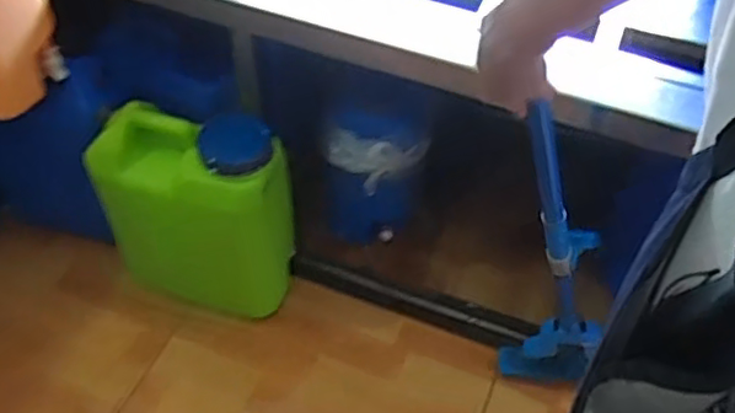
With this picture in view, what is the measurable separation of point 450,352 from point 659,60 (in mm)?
679

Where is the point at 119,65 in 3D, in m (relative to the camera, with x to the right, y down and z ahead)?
(-0.440, -0.250, 1.312)

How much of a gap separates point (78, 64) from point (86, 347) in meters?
0.548

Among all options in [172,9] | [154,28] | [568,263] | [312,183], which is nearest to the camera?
[568,263]

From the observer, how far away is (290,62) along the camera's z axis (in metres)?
1.346

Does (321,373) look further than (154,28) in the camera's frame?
Yes

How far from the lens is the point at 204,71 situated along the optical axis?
1335 mm

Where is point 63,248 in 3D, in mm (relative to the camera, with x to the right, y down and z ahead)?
(-659, 92, 1601)

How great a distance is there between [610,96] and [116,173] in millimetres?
792

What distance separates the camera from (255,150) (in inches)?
48.28

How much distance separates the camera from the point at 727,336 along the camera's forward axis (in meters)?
0.224

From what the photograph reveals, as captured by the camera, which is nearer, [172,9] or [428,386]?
[172,9]

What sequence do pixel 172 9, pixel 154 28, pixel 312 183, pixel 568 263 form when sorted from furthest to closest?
1. pixel 312 183
2. pixel 154 28
3. pixel 172 9
4. pixel 568 263

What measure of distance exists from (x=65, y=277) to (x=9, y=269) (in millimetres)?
113

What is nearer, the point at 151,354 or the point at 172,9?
the point at 172,9

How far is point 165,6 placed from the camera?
1141 mm

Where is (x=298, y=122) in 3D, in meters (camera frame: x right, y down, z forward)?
(-0.138, -0.167, 1.468)

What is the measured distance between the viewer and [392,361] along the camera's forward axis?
4.698 ft

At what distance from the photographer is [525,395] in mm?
1371

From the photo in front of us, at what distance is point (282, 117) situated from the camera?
1.453 m

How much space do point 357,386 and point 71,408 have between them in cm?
54.0

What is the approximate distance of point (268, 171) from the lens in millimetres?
1208

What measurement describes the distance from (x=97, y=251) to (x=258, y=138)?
0.602 metres
